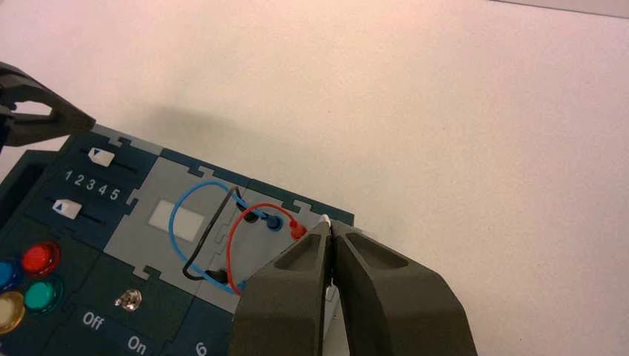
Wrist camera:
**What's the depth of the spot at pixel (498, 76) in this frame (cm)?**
39.2 cm

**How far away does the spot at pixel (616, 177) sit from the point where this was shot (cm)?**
33.1 cm

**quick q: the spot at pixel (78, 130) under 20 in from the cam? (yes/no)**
yes

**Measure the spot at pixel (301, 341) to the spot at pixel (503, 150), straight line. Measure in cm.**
37.0 cm

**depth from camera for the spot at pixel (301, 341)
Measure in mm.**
69 mm

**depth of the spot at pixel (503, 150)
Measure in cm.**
35.6 cm

